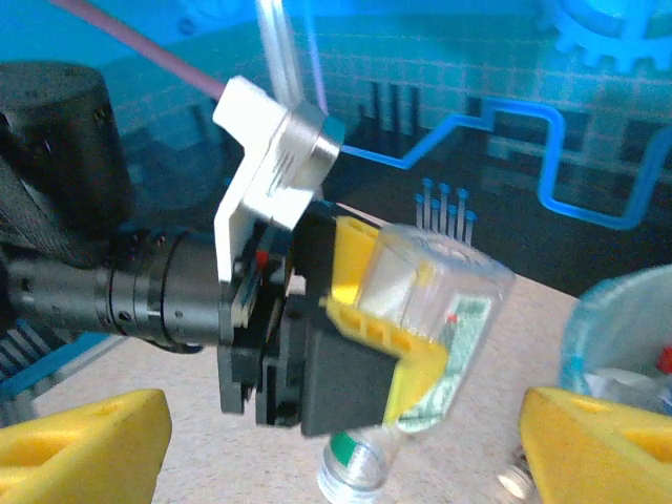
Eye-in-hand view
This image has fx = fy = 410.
In the gripper's own frame, what is the left/right and up/down move toward the small pale cap at (516, 481)? A rough figure will do.
=> Approximately 0.19 m right and 0.34 m down.
From the end effector's own viewpoint, up or down to point at the green cap at (353, 465)?
=> Move down in the image.
how much further does the gripper need to advance to be level with the small pale cap at (516, 481)
A rough figure will do.
=> Something like 0.22 m.
